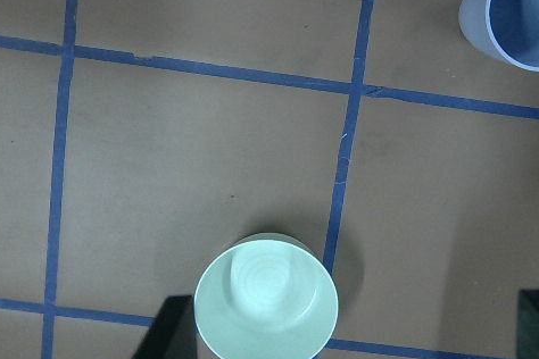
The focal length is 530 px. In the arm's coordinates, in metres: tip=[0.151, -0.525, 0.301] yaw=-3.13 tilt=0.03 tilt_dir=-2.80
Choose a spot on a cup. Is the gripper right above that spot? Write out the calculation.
Cup: pixel (267, 303)
Going straight down, the gripper lands at: (321, 150)
Offset right in the picture ≈ -0.051 m
Offset up in the picture ≈ -0.138 m
Picture right, in the arm's axes = (cos(yaw), sin(yaw)) = (cos(-3.13), sin(-3.13)) = (-1.000, -0.012)
Picture up, in the arm's axes = (-sin(yaw), cos(yaw)) = (0.012, -1.000)
Move = offset right * picture right + offset up * picture up = -0.051 * (-1.000, -0.012) + (-0.138) * (0.012, -1.000) = (0.049, 0.139) m
Goal = tip + move = (0.151, -0.525) + (0.049, 0.139) = (0.200, -0.386) m
Length of the move = sqrt(0.049^2 + 0.139^2) = 0.147 m
Lined up (within 0.02 m)? 0.147 >= 0.02, so no
